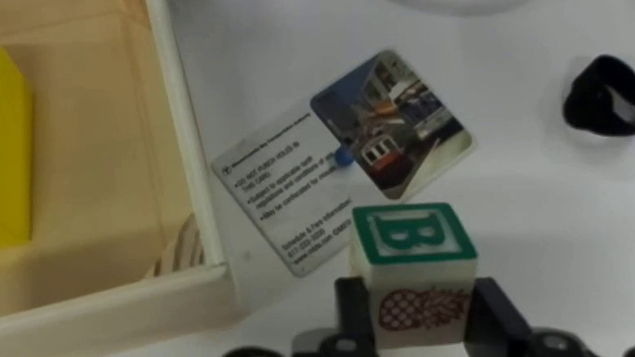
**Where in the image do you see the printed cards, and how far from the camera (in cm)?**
<391, 123>, 22.6cm

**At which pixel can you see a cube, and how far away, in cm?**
<413, 273>, 15.6cm

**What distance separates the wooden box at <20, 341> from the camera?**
Around 14.9cm.

